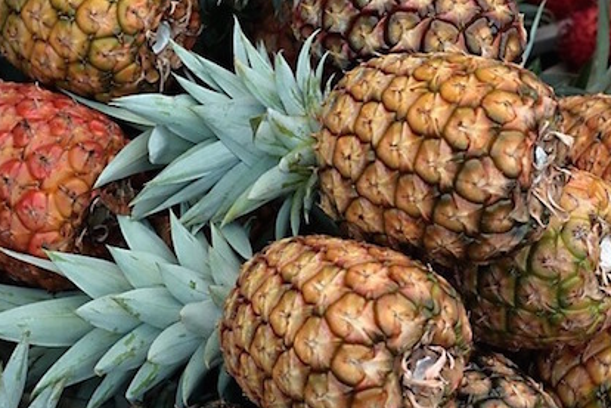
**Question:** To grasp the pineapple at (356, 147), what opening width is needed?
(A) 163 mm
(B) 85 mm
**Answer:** (B) 85 mm

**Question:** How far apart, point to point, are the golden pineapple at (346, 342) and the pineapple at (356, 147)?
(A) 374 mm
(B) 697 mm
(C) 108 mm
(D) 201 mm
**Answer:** (C) 108 mm

